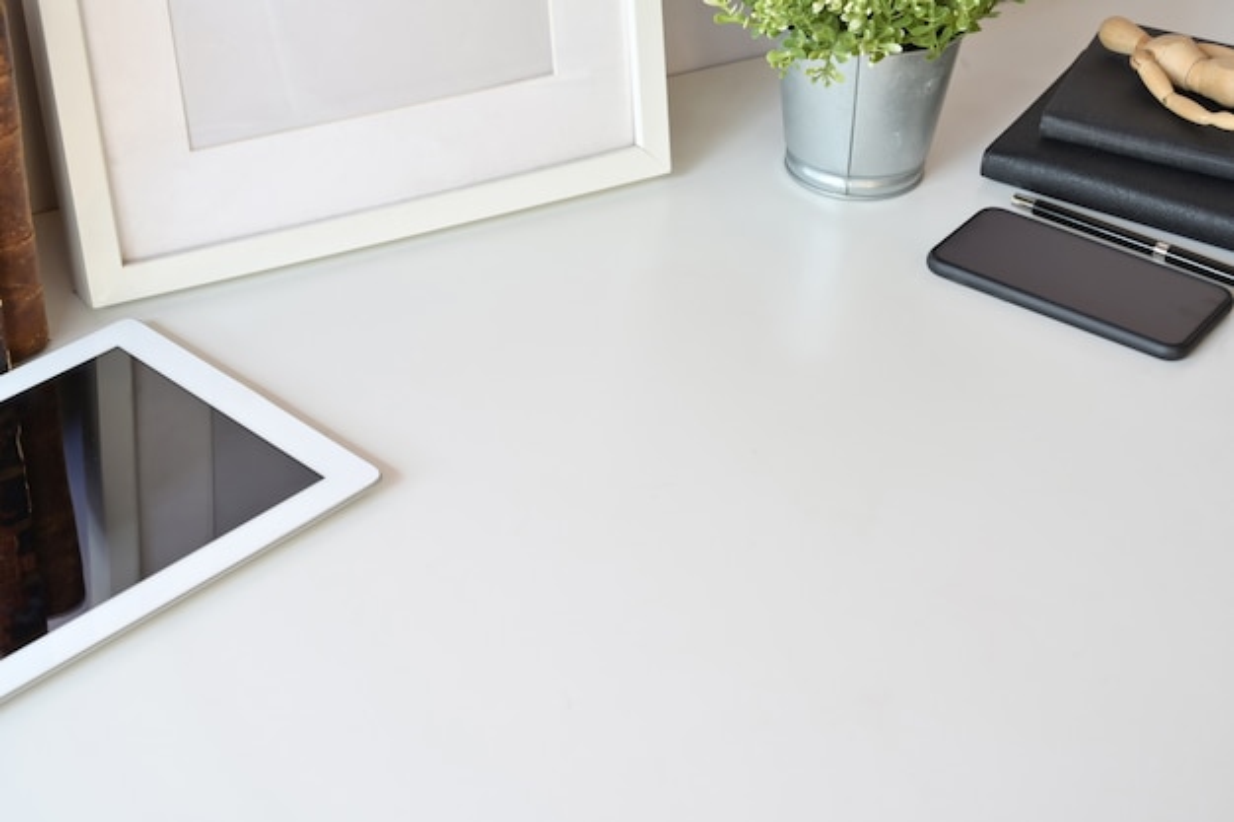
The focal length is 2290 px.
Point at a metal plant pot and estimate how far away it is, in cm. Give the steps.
Location: (866, 123)
Edge pixels: (785, 164), (959, 52)
Apparent span = √((959 - 785)² + (164 - 52)²) = 207 px
True span ≈ 11.5 cm
Depth = focal length · true span / apparent span = 2290 · 11.5 / 207 = 127.2 cm
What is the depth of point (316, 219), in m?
1.217
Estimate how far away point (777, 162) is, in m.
1.335
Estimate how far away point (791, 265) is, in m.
1.244
